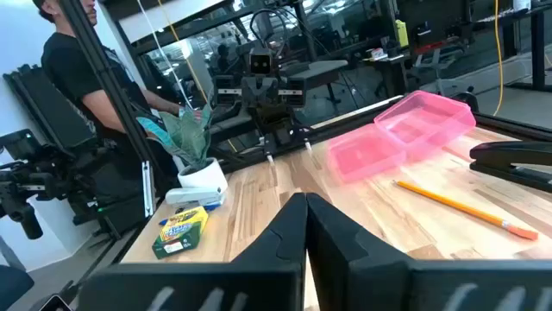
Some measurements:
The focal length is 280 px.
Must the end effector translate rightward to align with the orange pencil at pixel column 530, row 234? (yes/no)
yes
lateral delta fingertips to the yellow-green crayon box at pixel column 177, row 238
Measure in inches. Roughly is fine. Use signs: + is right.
-7
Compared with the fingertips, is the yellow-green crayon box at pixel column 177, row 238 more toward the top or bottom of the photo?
bottom
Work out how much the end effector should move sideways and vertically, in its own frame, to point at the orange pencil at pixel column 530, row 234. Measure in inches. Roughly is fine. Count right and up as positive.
[10, -5]
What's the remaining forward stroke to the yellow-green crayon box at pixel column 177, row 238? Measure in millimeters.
299
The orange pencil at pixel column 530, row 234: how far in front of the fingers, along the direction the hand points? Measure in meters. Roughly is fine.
0.14
